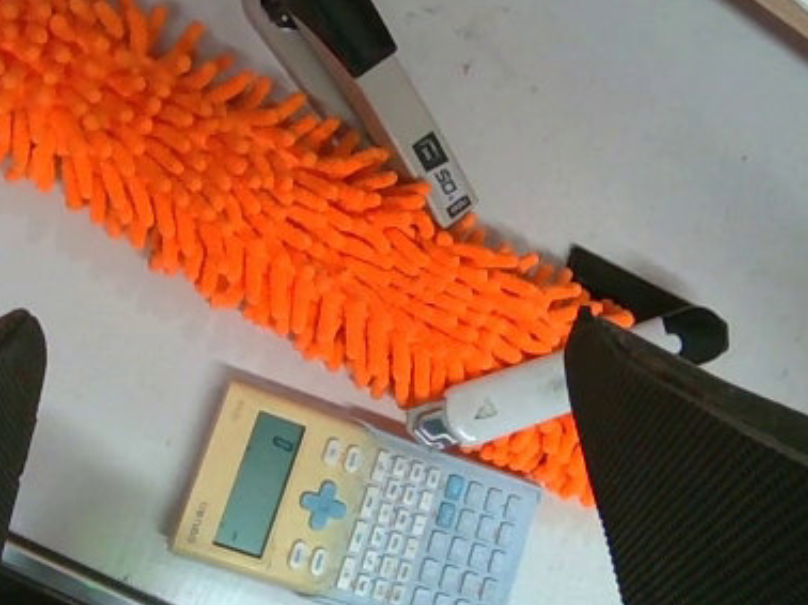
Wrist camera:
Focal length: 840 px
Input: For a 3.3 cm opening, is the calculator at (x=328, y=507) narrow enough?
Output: No.
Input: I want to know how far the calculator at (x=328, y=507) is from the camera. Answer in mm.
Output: 371 mm.
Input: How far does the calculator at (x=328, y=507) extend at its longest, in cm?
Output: 15.7 cm.
